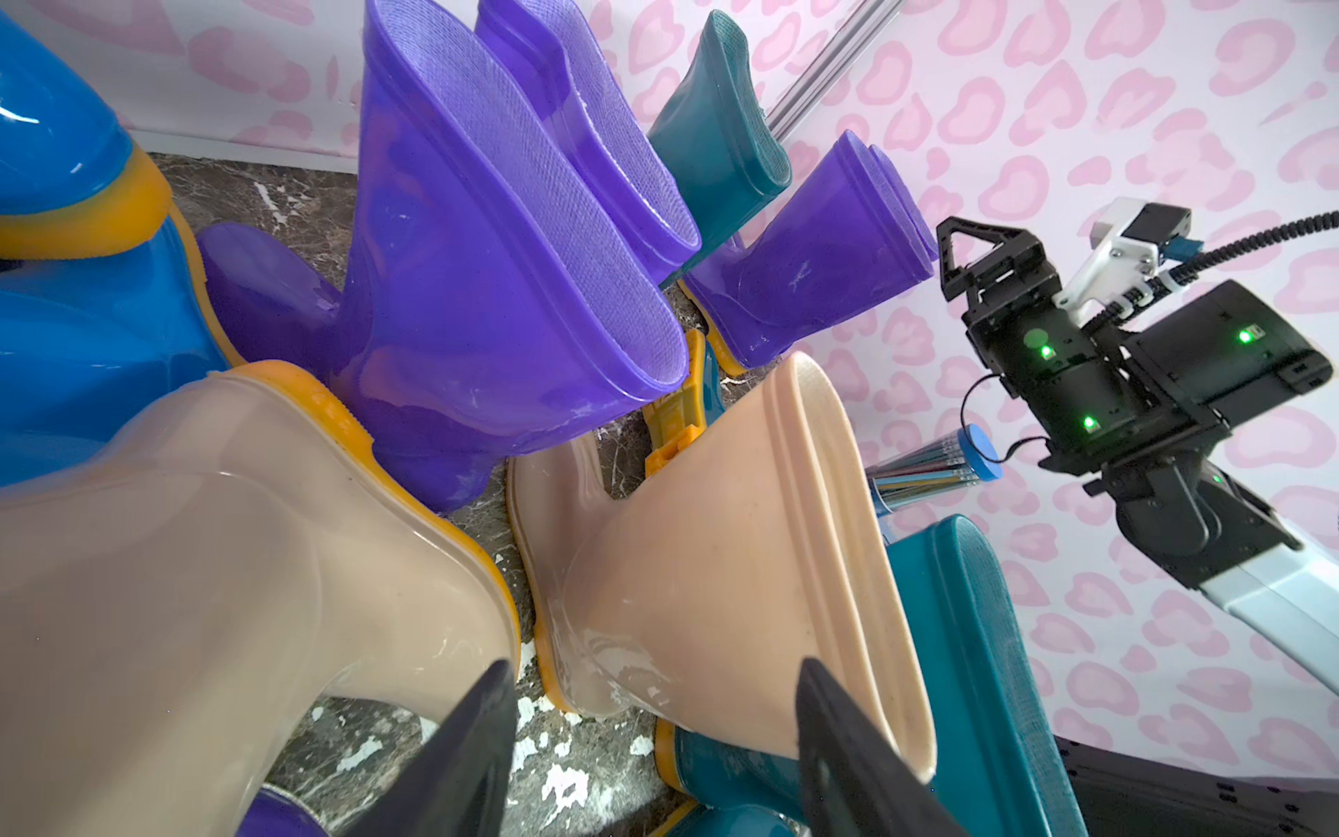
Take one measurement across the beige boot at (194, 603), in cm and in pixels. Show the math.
Actual span ≈ 12.3 cm
Endpoints: (107, 446), (277, 752)
Apparent span = √((277 - 107)² + (752 - 446)²) = 350 px
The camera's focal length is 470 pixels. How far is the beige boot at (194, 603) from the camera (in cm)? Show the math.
Distance = focal length · actual span / apparent span = 470 · 12.3 / 350 = 16.5 cm
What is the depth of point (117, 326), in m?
0.22
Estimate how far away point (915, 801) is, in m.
0.06
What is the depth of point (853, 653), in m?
0.17
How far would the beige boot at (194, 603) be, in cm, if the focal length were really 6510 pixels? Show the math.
Distance = focal length · actual span / apparent span = 6510 · 12.3 / 350 = 228.8 cm
